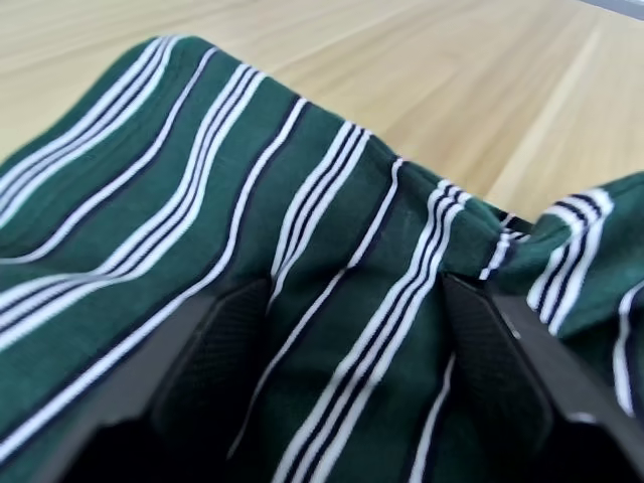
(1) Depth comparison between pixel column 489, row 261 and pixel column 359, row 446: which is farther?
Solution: Pixel column 489, row 261.
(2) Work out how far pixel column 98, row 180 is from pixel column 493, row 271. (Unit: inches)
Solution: 5.4 in.
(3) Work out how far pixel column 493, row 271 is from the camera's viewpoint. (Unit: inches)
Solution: 3.7 in.
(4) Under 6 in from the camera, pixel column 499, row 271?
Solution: Yes.
